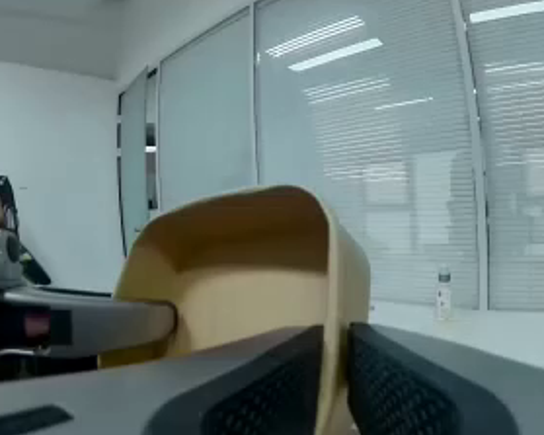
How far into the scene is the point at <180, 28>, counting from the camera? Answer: I'd estimate 2000 mm.
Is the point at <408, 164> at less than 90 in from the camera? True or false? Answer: True.
